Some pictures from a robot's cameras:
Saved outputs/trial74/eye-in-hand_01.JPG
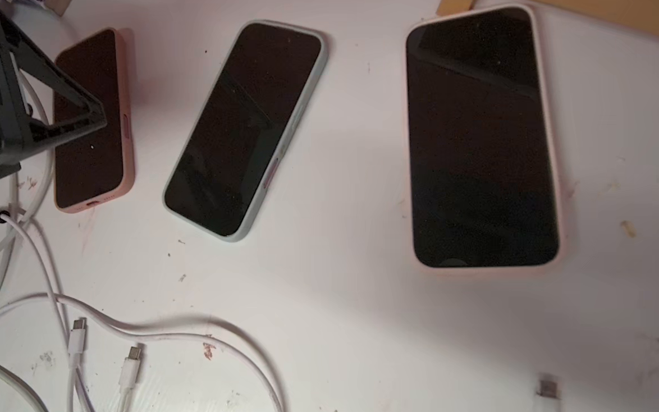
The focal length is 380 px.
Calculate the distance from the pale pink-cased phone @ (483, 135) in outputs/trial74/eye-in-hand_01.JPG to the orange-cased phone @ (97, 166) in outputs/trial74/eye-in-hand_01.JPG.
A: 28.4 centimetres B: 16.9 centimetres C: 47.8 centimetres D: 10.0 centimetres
A: 28.4 centimetres
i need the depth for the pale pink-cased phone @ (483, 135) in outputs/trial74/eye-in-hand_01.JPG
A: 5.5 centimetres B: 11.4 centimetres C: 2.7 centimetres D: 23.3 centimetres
D: 23.3 centimetres
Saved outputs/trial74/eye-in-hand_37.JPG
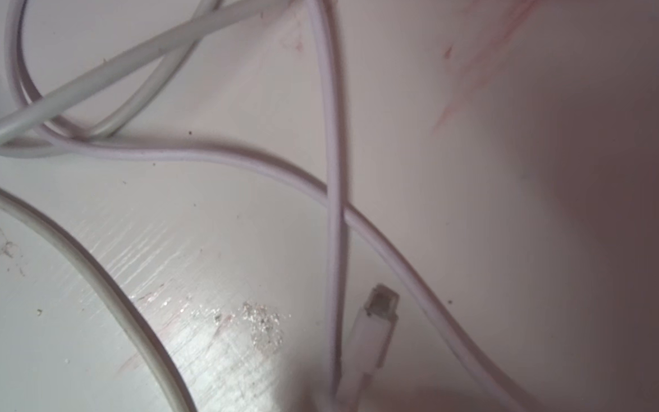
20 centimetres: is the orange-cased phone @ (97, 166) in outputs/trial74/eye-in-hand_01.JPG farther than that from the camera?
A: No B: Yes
B: Yes
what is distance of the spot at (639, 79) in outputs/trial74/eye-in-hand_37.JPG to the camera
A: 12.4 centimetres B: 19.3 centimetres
A: 12.4 centimetres
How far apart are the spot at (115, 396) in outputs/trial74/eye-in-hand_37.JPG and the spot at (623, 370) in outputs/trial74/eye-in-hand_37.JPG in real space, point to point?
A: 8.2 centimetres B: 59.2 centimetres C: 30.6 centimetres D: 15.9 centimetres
D: 15.9 centimetres
